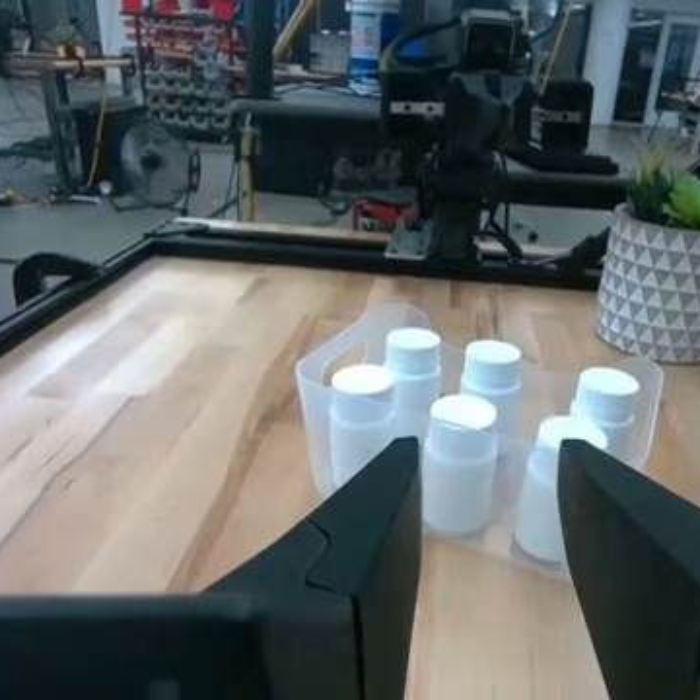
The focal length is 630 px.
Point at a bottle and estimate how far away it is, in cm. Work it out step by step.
Pixel: (605, 405)
Edge pixels: (571, 402), (634, 418)
Size in pixels = sqrt((634 - 571)^2 + (418 - 402)^2) = 65 px
Actual size ≈ 3.8 cm
Depth = focal length * actual size / size in pixels = 630 * 3.8 / 65 = 36.8 cm
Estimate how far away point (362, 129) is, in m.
1.173
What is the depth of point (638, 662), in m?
0.075
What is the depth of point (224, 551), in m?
0.349
